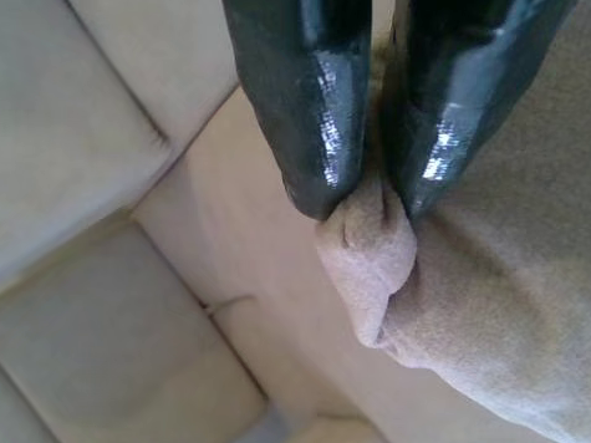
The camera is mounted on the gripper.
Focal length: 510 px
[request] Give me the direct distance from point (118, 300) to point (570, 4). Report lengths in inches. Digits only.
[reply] 45.9
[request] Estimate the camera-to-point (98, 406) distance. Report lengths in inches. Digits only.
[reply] 39.8
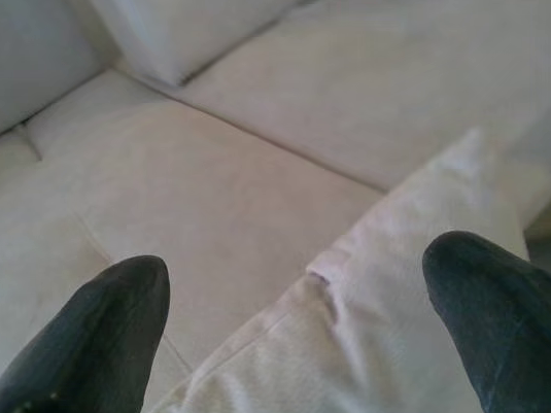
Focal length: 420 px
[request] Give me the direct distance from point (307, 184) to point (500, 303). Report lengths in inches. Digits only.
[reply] 17.8
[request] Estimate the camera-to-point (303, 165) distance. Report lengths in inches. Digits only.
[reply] 22.1
